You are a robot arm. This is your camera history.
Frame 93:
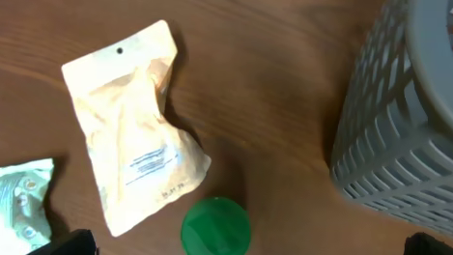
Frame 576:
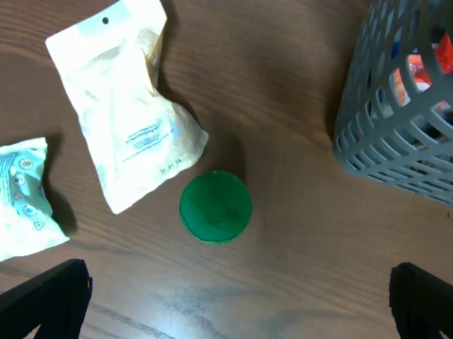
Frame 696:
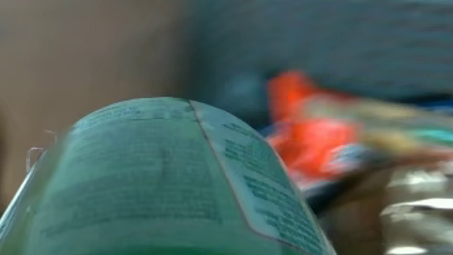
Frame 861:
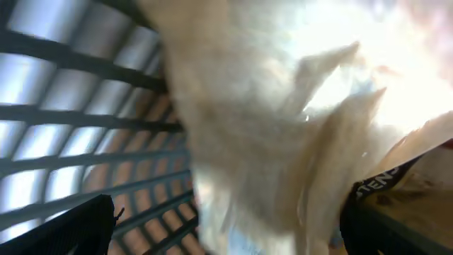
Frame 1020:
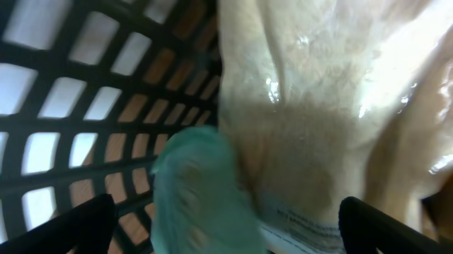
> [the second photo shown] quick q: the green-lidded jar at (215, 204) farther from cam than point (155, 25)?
No
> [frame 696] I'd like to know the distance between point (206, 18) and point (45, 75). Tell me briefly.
About 0.22 m.
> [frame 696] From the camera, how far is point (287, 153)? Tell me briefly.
Around 0.42 m.
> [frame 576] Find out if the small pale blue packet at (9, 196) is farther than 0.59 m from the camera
No
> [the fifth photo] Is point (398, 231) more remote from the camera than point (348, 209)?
No
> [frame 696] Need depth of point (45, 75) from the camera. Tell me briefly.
Roughly 0.51 m.
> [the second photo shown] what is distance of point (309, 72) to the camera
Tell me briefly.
Close to 0.40 m.
